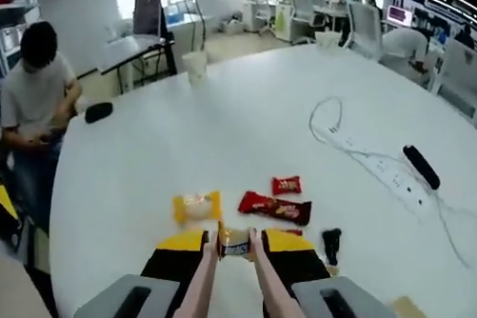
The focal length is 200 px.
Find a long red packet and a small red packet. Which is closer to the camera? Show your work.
Long red packet: pixel (275, 208), depth: about 25.1 cm
Small red packet: pixel (287, 185), depth: about 28.1 cm
Comparison: 25.1 < 28.1
Closer: long red packet
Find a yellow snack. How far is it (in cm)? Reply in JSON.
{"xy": [197, 206], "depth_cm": 25.7}
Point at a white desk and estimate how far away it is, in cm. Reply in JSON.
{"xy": [242, 120], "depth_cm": 42.3}
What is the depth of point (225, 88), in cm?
54.2
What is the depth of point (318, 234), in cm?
22.6
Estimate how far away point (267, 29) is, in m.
4.087
